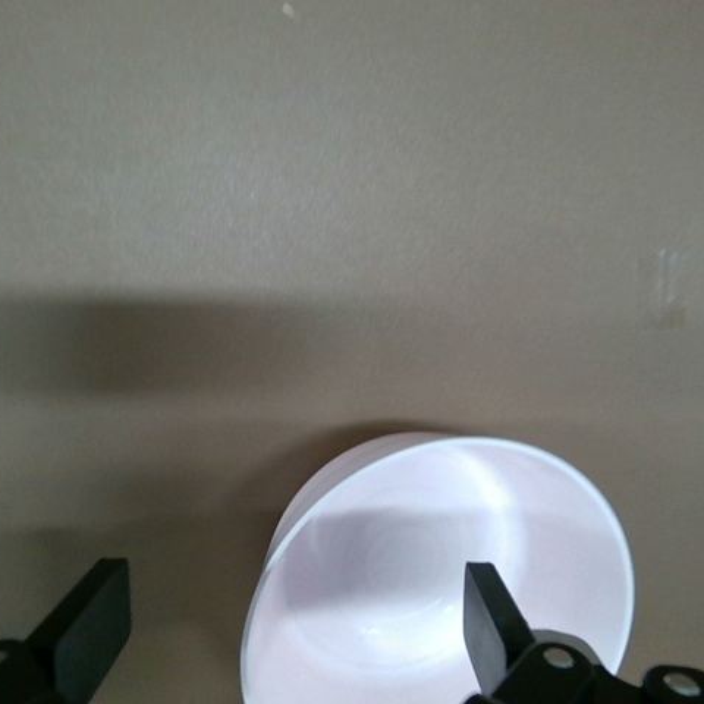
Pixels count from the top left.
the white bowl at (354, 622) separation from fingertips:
1.7 inches
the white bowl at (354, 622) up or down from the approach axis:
down
